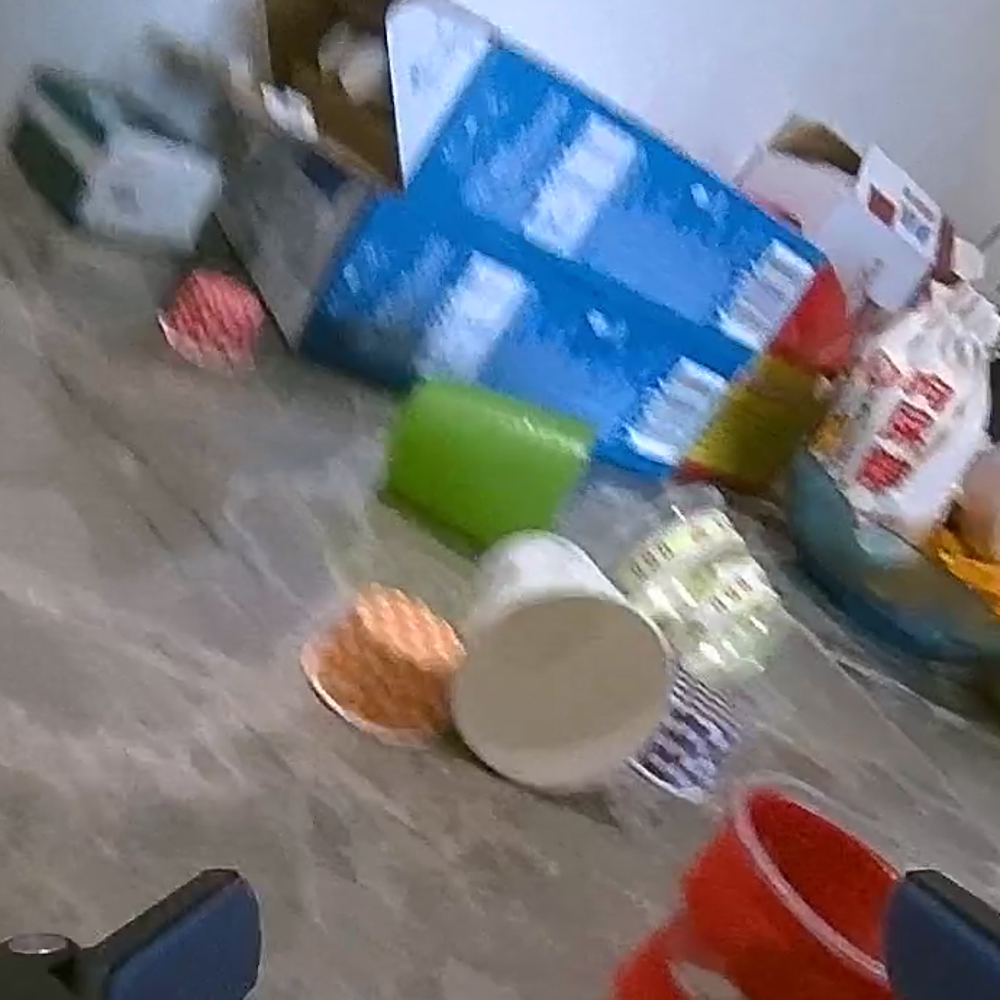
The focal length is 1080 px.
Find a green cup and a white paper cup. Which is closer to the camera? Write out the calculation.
Green cup: at (477, 463), depth ≈ 46.1 cm
White paper cup: at (557, 697), depth ≈ 34.0 cm
Comparison: 34.0 < 46.1
Answer: white paper cup
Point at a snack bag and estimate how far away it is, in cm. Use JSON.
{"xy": [903, 429], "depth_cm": 68.8}
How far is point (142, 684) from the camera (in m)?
0.284
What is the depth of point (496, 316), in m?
0.608
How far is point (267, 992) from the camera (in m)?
0.225
